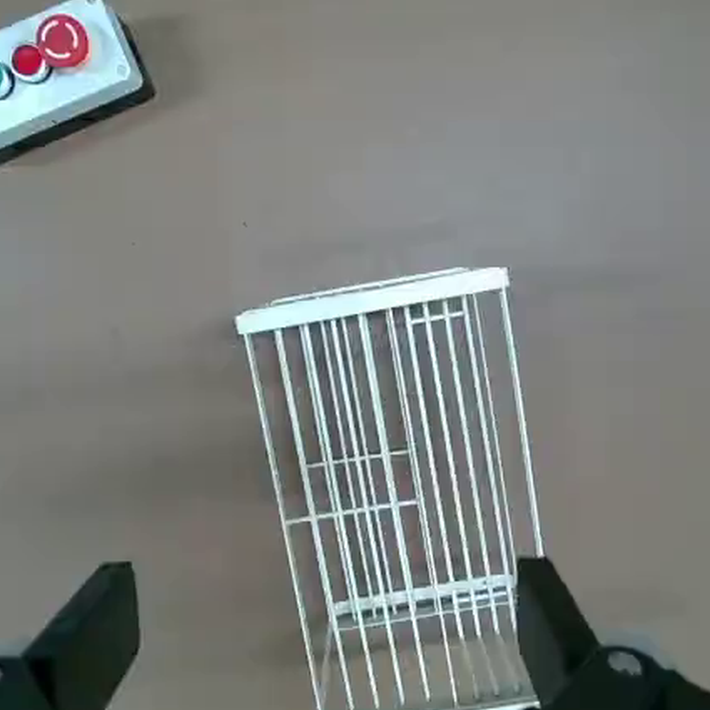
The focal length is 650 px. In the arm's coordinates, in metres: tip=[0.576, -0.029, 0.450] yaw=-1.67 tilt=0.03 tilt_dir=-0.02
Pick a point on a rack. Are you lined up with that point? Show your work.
Rack: at (370, 299)
Spot straight below the gripper: (361, 355)
Offset right in the picture ≈ 0.008 m
Offset up in the picture ≈ 0.056 m
Picture right, in the arm's axes = (cos(yaw), sin(yaw)) = (cos(-1.67), sin(-1.67)) = (-0.099, -0.995)
Picture up, in the arm's axes = (-sin(yaw), cos(yaw)) = (0.995, -0.099)
Move = offset right × picture right + offset up × picture up = 0.008 × (-0.099, -0.995) + 0.056 × (0.995, -0.099) = (0.055, -0.014) m
Goal = tip + move = (0.576, -0.029) + (0.055, -0.014) = (0.631, -0.043) m
Distance to move = √(0.055² + (-0.014)²) = 0.057 m
Lined up (within 0.02 m)? 0.057 ≥ 0.02, so no
